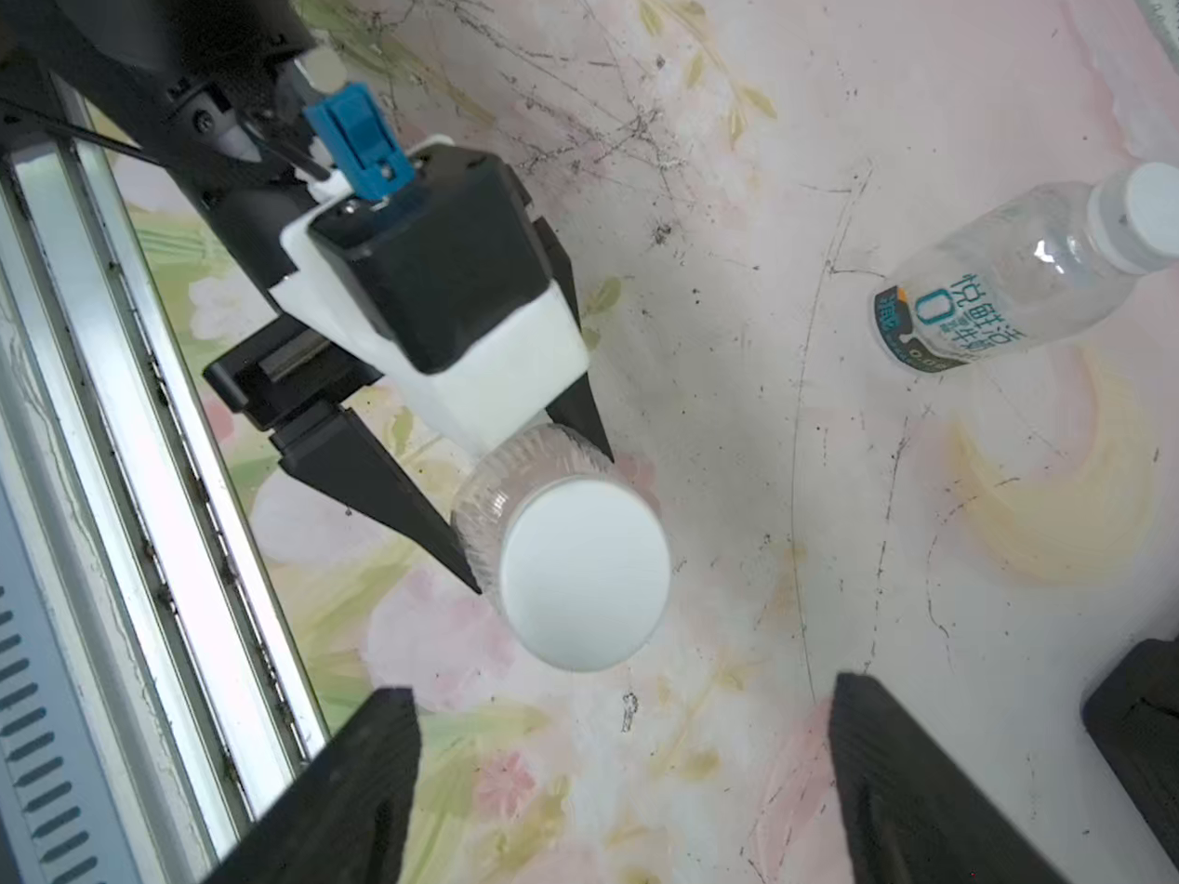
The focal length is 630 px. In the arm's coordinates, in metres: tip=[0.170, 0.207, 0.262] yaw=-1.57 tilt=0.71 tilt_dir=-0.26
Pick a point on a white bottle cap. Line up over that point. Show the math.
White bottle cap: at (584, 575)
Where the gripper would land: (579, 649)
Gap right in the image ≈ 0.000 m
Gap up in the image ≈ 0.015 m
Image right, in the arm's axes = (cos(yaw), sin(yaw)) = (cos(-1.57), sin(-1.57)) = (0.001, -1.000)
Image up, in the arm's axes = (-sin(yaw), cos(yaw)) = (1.000, 0.001)
Move = gap right * image right + gap up * image up = 0.000 * (0.001, -1.000) + 0.015 * (1.000, 0.001) = (0.015, 0.000) m
Goal = tip + move = (0.170, 0.207) + (0.015, 0.000) = (0.185, 0.207) m
Distance to move = sqrt(0.015^2 + 0.000^2) = 0.015 m
Lined up already (within 0.02 m)? 0.015 < 0.02, so yes
